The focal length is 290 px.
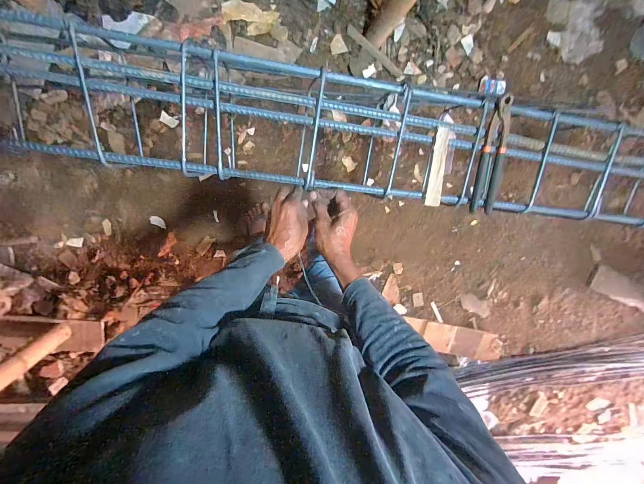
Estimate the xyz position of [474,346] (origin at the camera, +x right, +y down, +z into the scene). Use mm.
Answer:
(752, 518, 1420)

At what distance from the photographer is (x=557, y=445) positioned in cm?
162.9

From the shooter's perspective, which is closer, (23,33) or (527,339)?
(23,33)

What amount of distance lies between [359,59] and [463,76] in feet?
1.565

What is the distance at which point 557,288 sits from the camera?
55.07 inches

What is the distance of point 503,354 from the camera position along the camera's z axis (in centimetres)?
149.1

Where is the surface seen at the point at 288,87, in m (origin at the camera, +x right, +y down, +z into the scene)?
(-0.145, -0.656, 1.223)

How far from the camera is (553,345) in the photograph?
1490mm

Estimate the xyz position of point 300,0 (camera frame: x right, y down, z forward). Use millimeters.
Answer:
(-86, -968, 1154)

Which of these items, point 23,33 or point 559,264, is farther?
point 559,264

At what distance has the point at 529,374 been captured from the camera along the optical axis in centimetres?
154.6

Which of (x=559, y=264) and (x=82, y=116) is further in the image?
(x=559, y=264)

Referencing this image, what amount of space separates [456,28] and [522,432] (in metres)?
2.086

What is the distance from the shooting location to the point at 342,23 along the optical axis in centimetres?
118.3

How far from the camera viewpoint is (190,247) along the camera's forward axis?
1.274 m

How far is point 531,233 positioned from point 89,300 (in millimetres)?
2059

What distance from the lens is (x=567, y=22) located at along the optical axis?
1.281 metres

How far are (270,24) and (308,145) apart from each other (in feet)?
1.625

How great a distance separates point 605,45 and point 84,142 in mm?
2298

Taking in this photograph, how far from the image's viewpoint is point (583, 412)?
1.573 m

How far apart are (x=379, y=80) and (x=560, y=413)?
1.972 m
